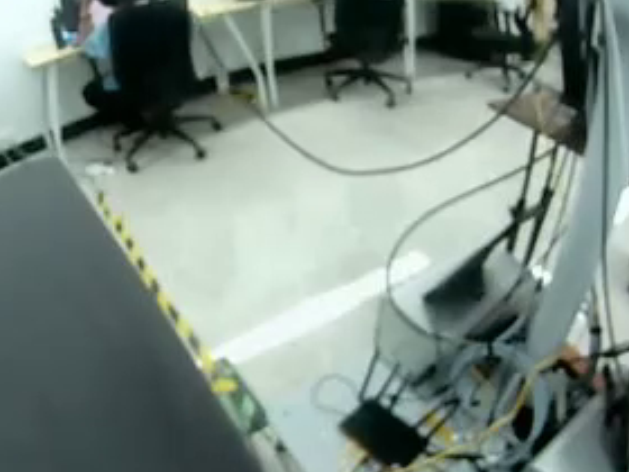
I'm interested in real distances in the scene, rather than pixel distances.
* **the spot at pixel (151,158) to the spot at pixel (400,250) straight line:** 1.6 m
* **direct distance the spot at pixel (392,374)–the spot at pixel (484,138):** 2.2 m
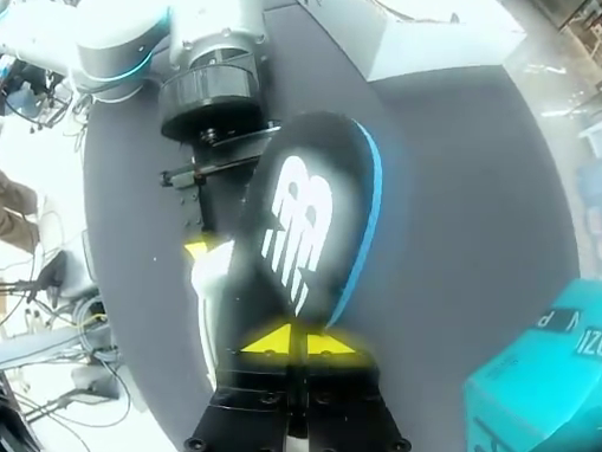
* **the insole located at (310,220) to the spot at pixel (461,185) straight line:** 0.2 m
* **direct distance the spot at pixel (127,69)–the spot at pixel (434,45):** 0.4 m
